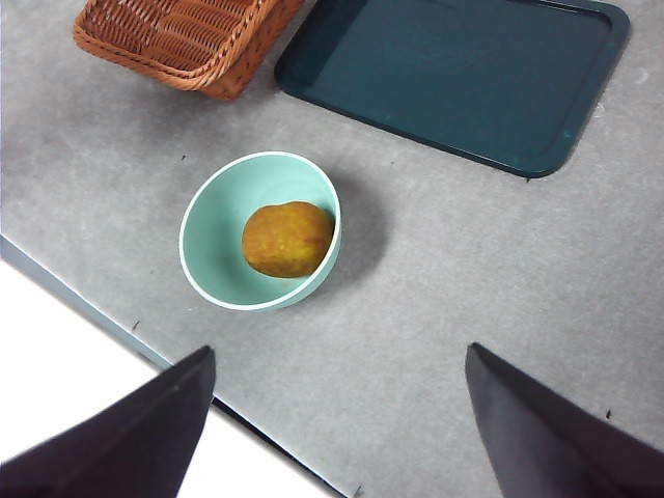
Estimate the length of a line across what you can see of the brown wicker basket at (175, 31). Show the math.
Actual size ~ 17.2 cm
Edges: (83, 49), (269, 49)
Apparent size = 269 - 83 = 186 px
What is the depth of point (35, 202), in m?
0.466
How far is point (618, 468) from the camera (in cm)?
6.9
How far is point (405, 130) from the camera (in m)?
0.381
